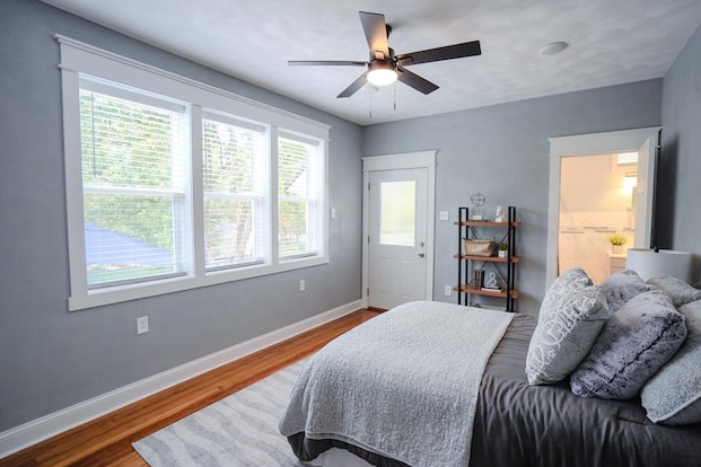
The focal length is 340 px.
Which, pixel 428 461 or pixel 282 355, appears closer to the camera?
pixel 428 461

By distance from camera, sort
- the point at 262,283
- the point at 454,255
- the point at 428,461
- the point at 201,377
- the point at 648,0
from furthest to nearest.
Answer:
the point at 454,255, the point at 262,283, the point at 201,377, the point at 648,0, the point at 428,461

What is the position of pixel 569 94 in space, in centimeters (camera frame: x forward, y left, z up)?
(360, -228, 145)

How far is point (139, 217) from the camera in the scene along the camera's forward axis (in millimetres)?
2575

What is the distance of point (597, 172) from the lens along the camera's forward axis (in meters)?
5.27

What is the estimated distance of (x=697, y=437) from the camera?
3.61ft

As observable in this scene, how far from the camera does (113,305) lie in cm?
237

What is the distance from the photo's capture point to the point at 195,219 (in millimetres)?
2881

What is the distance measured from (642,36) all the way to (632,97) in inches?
42.4

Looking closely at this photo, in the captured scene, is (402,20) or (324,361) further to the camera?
(402,20)

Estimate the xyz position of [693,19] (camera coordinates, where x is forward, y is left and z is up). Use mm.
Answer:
(2242, -2220, 1384)

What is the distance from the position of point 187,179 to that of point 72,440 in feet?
6.25

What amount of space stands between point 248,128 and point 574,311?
3073 mm

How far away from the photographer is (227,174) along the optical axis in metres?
3.20

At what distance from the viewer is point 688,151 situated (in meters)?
2.54

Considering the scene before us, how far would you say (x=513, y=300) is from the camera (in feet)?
13.0

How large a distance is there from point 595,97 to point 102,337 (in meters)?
4.80

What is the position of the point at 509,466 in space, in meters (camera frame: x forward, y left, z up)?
(1.26, -0.59, -0.86)

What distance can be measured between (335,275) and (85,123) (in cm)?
307

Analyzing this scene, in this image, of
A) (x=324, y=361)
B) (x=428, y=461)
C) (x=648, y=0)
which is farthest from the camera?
(x=648, y=0)

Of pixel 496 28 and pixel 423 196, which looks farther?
pixel 423 196

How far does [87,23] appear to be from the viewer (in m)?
2.22

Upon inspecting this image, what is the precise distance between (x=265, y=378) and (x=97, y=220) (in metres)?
1.73
